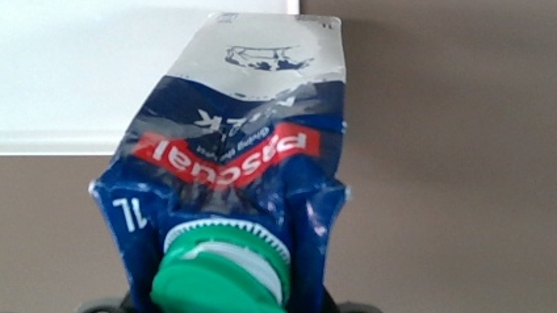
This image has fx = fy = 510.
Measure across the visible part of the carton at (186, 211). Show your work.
Real size ≈ 5.5 cm
Endpoints: (101, 211), (339, 211)
Size in the image = 339 − 101 = 238 px
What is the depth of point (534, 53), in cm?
37.4
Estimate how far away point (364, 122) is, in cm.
40.4
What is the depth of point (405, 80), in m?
0.39
